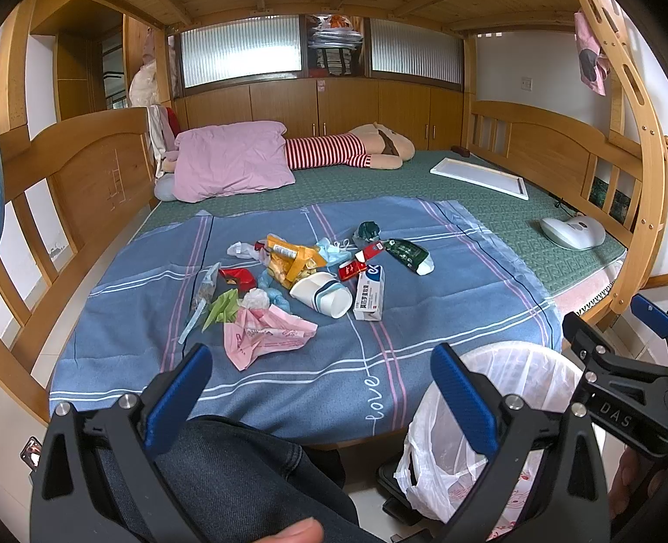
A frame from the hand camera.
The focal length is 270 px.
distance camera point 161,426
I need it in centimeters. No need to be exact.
6
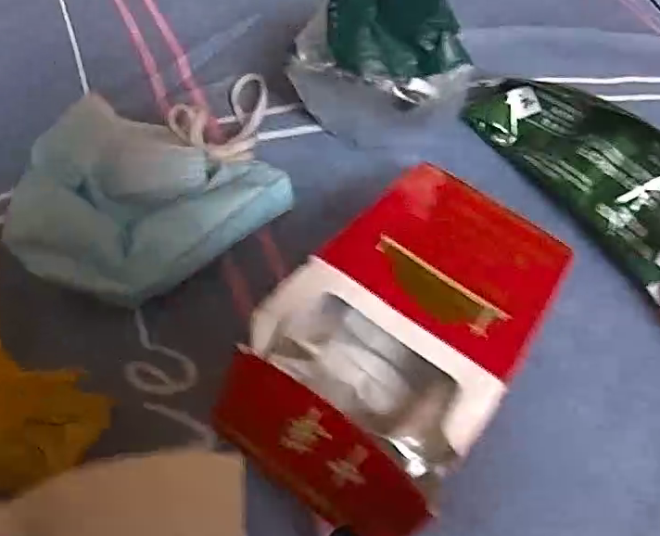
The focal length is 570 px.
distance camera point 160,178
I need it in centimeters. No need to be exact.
16
